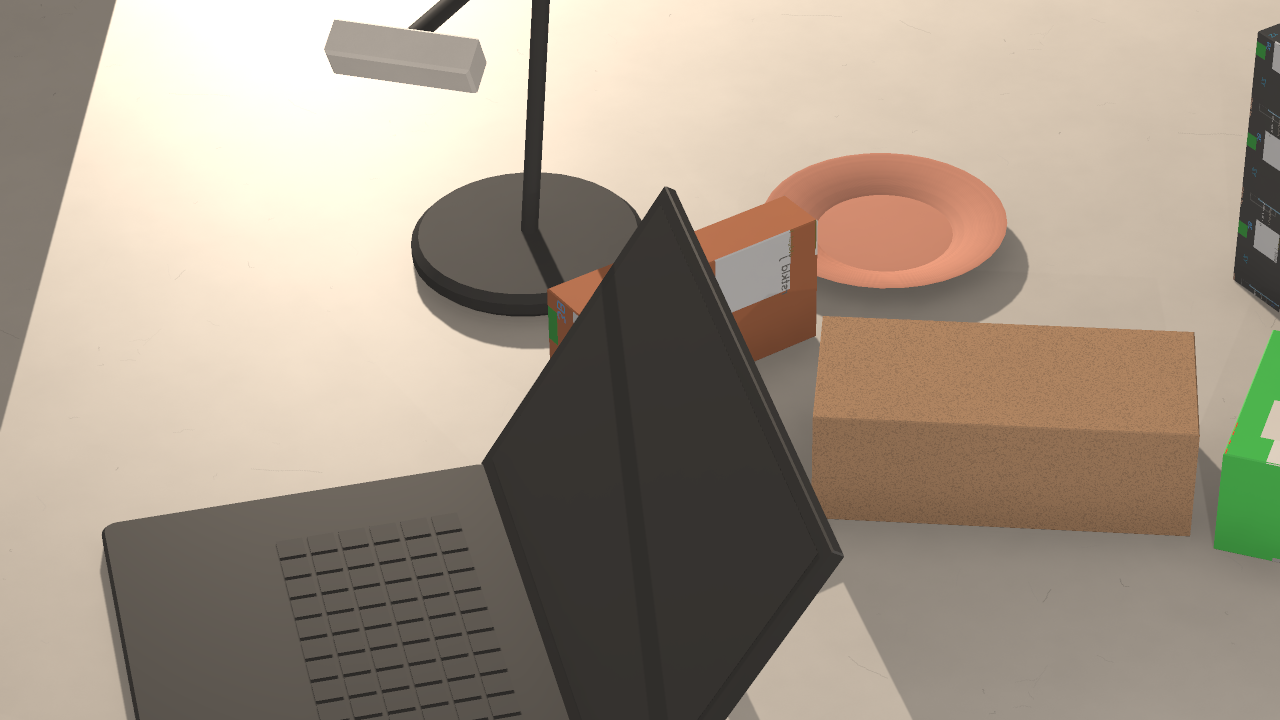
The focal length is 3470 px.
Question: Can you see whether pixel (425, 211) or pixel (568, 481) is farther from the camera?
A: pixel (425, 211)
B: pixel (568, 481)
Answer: A

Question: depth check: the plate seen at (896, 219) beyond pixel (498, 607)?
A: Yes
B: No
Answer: A

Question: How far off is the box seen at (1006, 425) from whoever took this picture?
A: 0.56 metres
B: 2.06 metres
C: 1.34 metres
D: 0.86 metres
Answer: B

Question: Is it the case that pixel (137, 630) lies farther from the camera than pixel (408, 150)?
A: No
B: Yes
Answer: A

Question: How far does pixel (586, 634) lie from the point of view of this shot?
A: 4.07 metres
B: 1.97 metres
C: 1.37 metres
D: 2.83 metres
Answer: B

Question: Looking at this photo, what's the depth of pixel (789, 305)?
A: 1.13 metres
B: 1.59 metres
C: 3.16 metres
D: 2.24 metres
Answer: D

